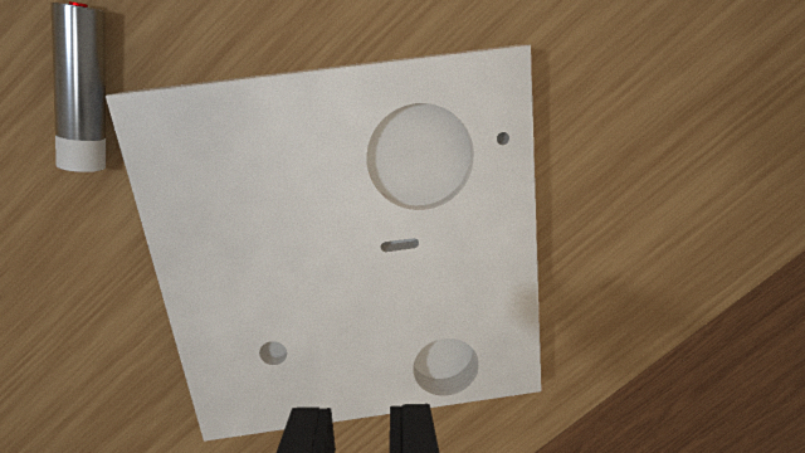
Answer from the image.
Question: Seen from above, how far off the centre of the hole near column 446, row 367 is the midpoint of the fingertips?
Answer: 8.2 cm.

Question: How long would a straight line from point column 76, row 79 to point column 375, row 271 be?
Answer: 14.4 cm.

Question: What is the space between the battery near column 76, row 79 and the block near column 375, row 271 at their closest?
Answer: 0.6 cm.

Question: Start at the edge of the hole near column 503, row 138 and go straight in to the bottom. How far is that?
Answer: 0.9 cm.

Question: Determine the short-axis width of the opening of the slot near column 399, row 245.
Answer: 0.5 cm.

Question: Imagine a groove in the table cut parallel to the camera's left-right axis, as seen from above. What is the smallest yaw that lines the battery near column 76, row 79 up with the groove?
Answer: 81°.

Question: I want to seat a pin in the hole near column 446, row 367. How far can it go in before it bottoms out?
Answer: 1.4 cm.

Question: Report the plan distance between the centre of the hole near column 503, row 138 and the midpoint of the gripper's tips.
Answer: 7.4 cm.

